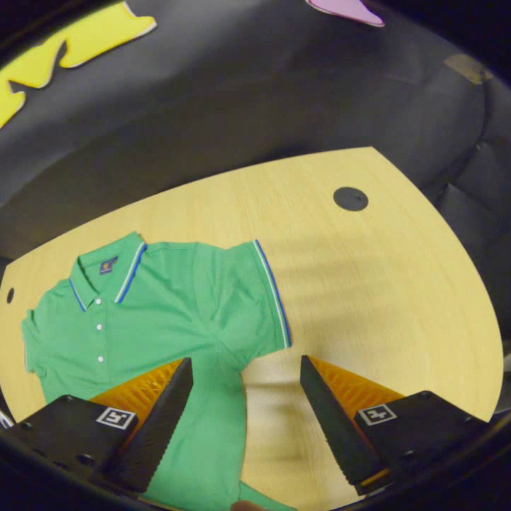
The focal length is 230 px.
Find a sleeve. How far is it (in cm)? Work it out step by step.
Pixel: (239, 302)
Opposite edges: (199, 312), (277, 288)
Apparent size = sqrt((277 - 199)**2 + (312 - 288)**2) = 82 px
Physical size ~ 9.8 cm
Distance from the camera = focal length * physical size / apparent size = 230 * 9.8 / 82 = 27.5 cm
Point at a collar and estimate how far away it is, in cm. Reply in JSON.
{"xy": [125, 249], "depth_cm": 34.2}
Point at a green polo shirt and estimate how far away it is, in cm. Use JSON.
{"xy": [160, 302], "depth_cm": 27.6}
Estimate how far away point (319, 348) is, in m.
0.209
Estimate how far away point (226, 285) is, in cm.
27.7
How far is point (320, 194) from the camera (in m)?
0.322
